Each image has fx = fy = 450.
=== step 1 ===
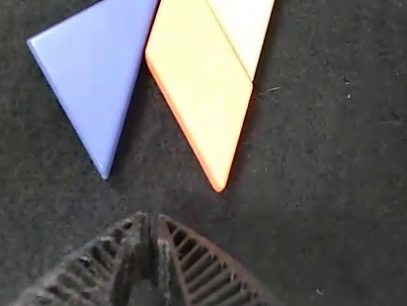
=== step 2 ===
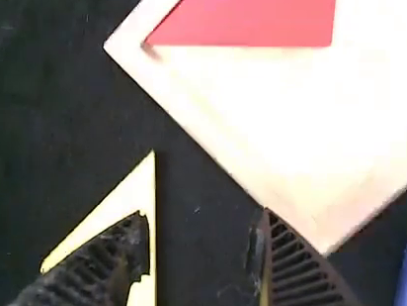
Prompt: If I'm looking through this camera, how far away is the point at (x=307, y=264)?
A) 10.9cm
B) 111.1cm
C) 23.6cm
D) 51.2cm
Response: A

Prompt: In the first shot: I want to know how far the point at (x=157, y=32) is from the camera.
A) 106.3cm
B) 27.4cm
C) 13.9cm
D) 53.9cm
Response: C

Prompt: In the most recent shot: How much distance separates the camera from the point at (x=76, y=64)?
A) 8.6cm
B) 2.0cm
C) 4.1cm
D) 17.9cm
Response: D

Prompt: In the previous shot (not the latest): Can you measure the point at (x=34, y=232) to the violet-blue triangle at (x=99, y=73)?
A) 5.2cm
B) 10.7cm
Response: A

